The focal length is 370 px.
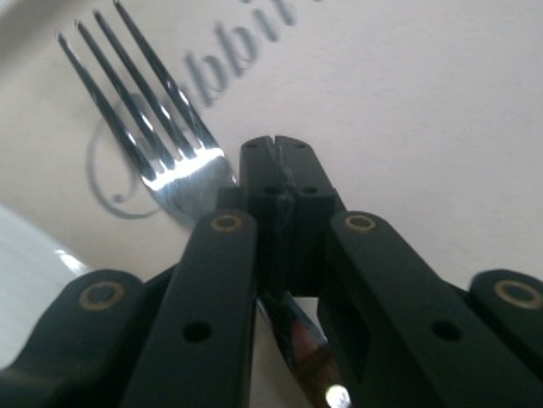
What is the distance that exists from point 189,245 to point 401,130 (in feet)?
0.257

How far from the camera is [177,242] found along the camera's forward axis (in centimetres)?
10.6

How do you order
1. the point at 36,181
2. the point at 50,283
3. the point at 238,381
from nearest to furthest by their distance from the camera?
the point at 238,381 < the point at 50,283 < the point at 36,181

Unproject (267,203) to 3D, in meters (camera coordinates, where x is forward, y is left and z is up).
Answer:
(0.083, 0.001, 0.000)

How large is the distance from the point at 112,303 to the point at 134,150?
2.34 inches

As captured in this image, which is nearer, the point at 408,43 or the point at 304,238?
the point at 304,238

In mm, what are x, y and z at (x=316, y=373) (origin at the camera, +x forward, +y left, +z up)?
(93, -11, -42)

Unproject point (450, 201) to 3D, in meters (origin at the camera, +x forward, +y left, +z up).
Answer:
(0.116, -0.055, 0.001)

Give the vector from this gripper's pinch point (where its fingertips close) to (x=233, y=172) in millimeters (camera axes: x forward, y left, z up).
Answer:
(2, 9, 5)

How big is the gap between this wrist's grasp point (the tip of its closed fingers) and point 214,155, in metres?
0.018

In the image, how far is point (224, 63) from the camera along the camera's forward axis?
4.49 inches

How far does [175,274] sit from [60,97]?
0.251ft

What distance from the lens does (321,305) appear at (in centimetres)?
8.8

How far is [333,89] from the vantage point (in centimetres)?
11.6

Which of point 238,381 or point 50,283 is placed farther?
point 50,283

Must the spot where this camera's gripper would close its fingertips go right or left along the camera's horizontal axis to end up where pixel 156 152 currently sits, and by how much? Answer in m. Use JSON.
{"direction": "left", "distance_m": 0.032}

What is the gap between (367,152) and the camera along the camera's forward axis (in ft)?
0.377

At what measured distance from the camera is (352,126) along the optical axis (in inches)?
4.55

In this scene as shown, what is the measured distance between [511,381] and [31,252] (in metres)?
0.083

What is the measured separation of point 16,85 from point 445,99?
0.431ft

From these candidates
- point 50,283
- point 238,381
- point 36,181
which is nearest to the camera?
point 238,381

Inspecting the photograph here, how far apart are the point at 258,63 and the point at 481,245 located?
0.088 metres

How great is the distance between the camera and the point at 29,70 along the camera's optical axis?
105mm

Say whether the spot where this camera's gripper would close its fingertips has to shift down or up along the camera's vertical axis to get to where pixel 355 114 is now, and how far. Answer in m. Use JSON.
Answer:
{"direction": "up", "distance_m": 0.023}

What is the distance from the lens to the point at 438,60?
12.0 centimetres

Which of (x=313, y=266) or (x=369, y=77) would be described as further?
(x=369, y=77)

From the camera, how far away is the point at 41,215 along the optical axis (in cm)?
10.2
